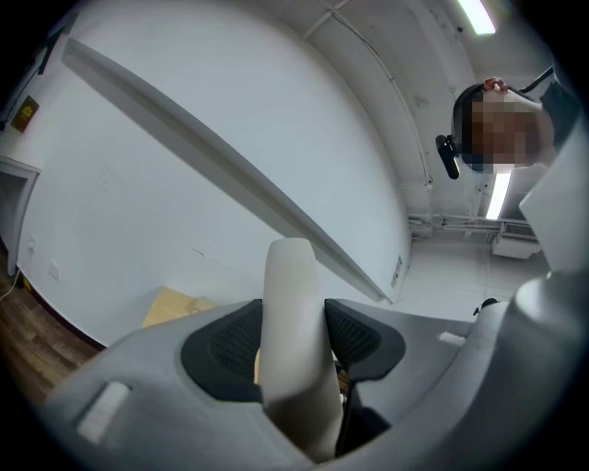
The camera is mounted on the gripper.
Prompt: Find which of the surface at (x=345, y=158) and the surface at (x=205, y=189) lies farther from the camera.
Response: the surface at (x=345, y=158)

Prompt: Check which of the surface at (x=400, y=206) and the surface at (x=423, y=246) is farther from the camera.
Response: the surface at (x=423, y=246)

Prompt: Guess how far the surface at (x=250, y=292) is from the lens. No need to be exact.
Response: 87 cm

Prompt: From the camera's point of view, which is nearer: the surface at (x=391, y=204) or the surface at (x=265, y=168)?
Response: the surface at (x=265, y=168)

